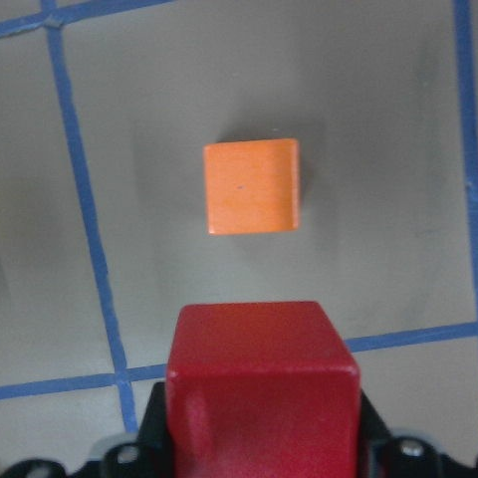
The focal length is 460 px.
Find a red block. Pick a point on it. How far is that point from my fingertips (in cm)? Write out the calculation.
Where the fingertips would meet: at (254, 405), depth ≈ 16.0 cm
Red block: at (263, 383), depth ≈ 11.9 cm
Forward = object depth - fingertip depth = 11.9 - 16.0 = -4.1 cm
Right of the fingertips ≈ -0.1 cm
Down from the fingertips ≈ -2.0 cm
Distance = √(forward² + right² + down²) = √((-4.1)² + (-0.1)² + (-2.0)²) = 4.6 cm
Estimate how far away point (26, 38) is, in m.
0.29
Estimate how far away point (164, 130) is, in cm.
29.2
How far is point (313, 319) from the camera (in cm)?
14.8
